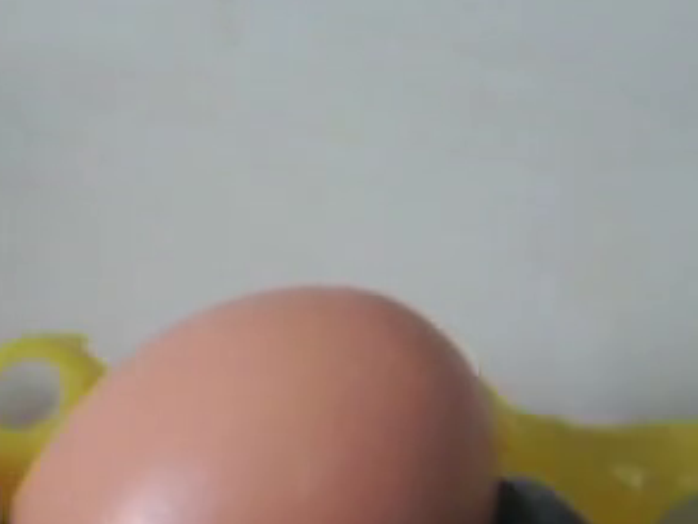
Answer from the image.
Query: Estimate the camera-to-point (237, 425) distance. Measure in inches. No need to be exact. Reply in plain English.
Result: In this image, the depth of point (237, 425) is roughly 4 inches.
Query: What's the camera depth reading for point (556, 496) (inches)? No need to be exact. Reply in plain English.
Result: Point (556, 496) appears at a camera distance of 4 inches.
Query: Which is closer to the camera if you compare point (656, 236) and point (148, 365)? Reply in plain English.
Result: Of point (656, 236) and point (148, 365), nearest the camera position is point (148, 365).
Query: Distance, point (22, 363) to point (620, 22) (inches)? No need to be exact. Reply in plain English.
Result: Point (22, 363) and point (620, 22) sit about 5 inches from each other.
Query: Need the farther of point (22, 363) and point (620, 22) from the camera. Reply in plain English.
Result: For point (22, 363) versus point (620, 22), the deeper object is point (620, 22).
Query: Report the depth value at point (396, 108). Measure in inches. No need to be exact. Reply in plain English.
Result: Point (396, 108) lies at roughly 8 inches from the camera.
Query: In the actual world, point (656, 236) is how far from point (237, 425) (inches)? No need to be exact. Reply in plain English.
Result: The distance of point (656, 236) from point (237, 425) is about 5 inches.
